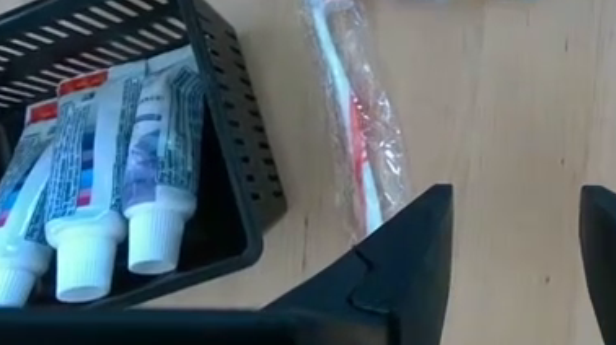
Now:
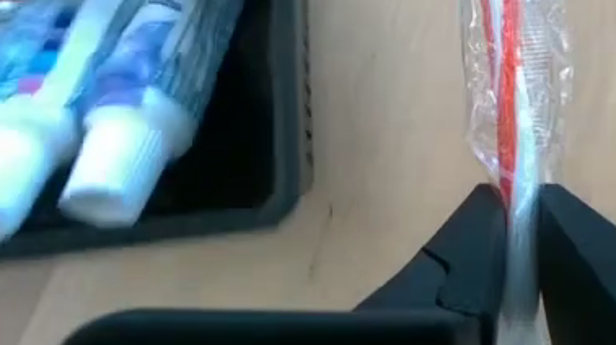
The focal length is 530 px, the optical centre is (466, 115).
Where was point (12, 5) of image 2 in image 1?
[48, 126]
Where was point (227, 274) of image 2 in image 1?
[250, 275]
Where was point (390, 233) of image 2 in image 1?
[348, 227]
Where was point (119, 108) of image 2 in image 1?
[143, 205]
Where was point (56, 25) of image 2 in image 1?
[84, 148]
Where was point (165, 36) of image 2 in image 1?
[156, 142]
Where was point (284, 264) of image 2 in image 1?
[284, 261]
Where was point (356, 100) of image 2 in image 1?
[303, 138]
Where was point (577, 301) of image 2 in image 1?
on the gripper
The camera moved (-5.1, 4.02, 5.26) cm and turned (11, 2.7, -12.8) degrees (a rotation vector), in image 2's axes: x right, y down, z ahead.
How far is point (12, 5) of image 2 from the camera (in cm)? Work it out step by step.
Match in image 1: (48, 126)
Lens distortion: too large to triangulate
Depth ≈ 16.6 cm
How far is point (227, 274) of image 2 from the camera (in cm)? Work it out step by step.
Match in image 1: (250, 275)
Lens distortion: small
Without the rotation = (250, 275) rotated by (-11, -2.7, 12.8) degrees = (158, 337)
Shift in x = 158 - 227 = -69 px
Pixels from centre = 158 - 466 = -308 px
Depth = (focal length * move right - pixels from centre * move ahead) / shift = (530 * (-5.1) - (-308) * 5.26) / (-69) = (-2703 - (-1620.08)) / (-69) = -1082.92 / (-69) = 15.7 cm
